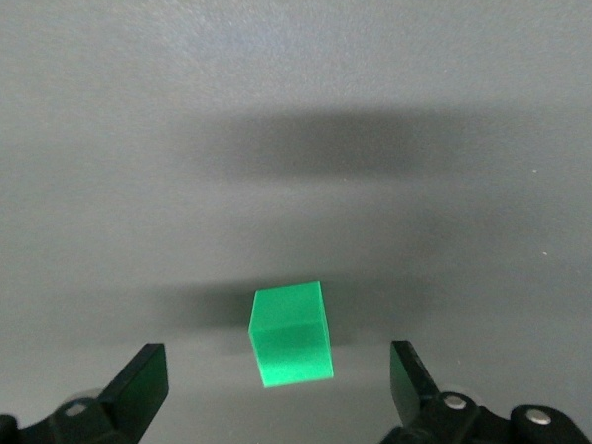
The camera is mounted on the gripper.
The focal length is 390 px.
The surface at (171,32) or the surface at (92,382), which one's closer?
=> surface at (171,32)
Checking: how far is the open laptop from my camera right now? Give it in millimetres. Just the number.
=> No open laptop in view
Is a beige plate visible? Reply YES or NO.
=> NO
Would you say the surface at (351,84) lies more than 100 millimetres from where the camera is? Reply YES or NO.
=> YES
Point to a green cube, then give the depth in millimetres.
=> (292,334), 176 millimetres
